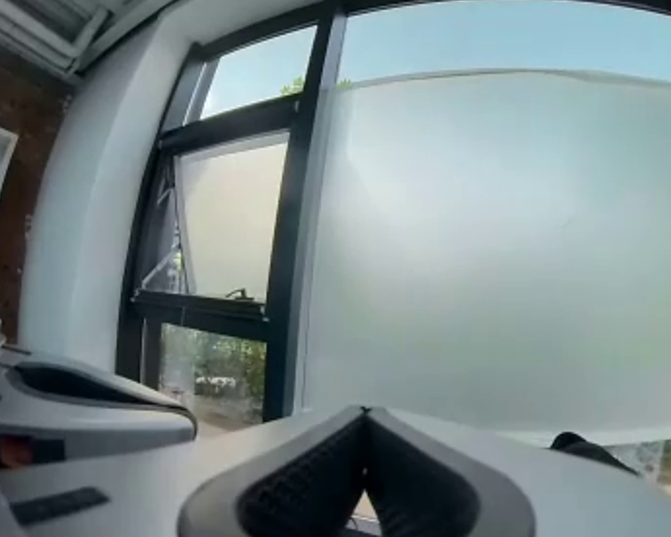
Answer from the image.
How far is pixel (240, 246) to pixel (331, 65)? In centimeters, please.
85.1 cm.

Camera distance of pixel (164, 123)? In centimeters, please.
138.4 cm.

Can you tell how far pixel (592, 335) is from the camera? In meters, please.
0.628 m.

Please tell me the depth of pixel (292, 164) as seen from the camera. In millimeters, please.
971 mm.

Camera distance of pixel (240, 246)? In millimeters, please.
1282 mm.

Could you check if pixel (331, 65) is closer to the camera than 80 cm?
No.

